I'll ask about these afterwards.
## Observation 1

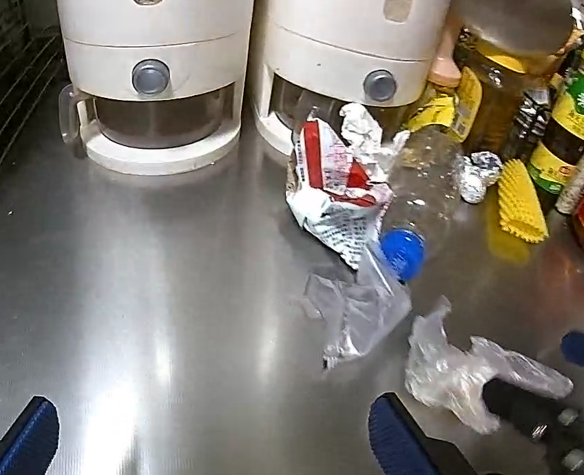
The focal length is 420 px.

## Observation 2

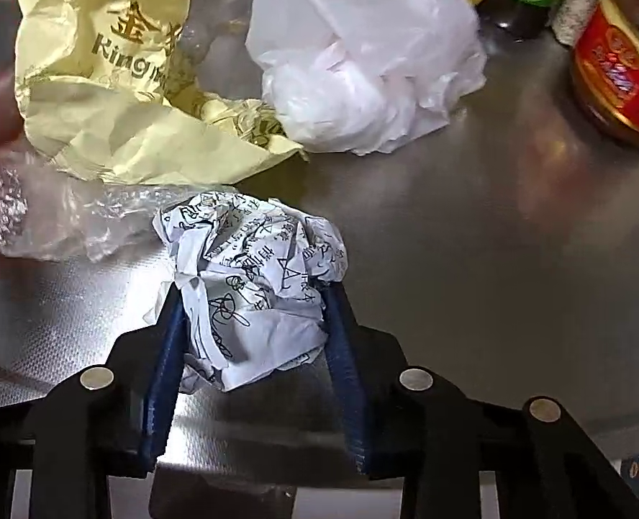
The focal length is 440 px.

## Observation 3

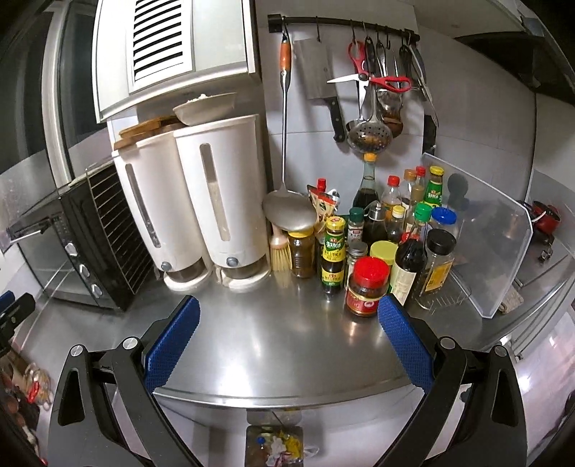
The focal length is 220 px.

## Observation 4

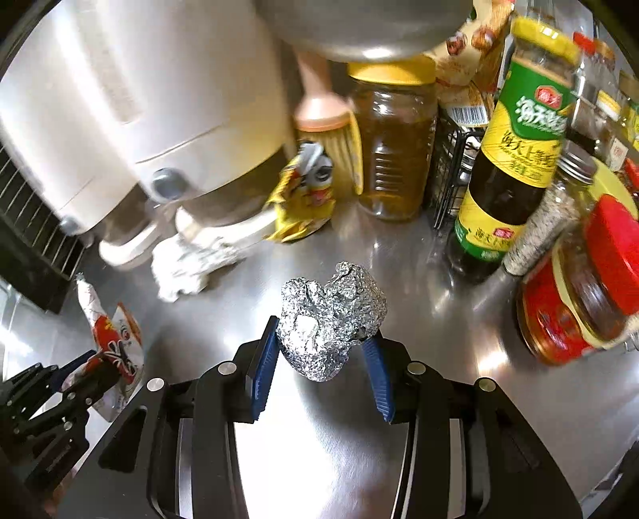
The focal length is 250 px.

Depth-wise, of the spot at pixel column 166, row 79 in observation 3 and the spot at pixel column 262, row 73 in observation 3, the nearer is the spot at pixel column 166, row 79 in observation 3.
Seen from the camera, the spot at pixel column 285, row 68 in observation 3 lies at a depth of 0.36 metres.
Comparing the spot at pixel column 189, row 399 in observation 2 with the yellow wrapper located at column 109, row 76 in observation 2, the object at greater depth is the spot at pixel column 189, row 399 in observation 2.
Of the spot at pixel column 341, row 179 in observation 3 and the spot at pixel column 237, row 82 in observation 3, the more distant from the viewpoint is the spot at pixel column 341, row 179 in observation 3.
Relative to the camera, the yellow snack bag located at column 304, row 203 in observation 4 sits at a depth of 0.18 metres.
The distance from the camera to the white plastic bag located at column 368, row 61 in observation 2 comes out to 0.16 metres.
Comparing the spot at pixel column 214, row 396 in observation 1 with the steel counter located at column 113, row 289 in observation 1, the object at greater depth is the steel counter located at column 113, row 289 in observation 1.
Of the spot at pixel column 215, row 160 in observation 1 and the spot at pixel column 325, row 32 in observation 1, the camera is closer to the spot at pixel column 325, row 32 in observation 1.
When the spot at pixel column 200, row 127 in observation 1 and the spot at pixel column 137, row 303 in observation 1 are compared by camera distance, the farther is the spot at pixel column 200, row 127 in observation 1.
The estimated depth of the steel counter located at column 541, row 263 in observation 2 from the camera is 0.19 metres.
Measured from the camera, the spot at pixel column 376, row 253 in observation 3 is 0.44 metres away.
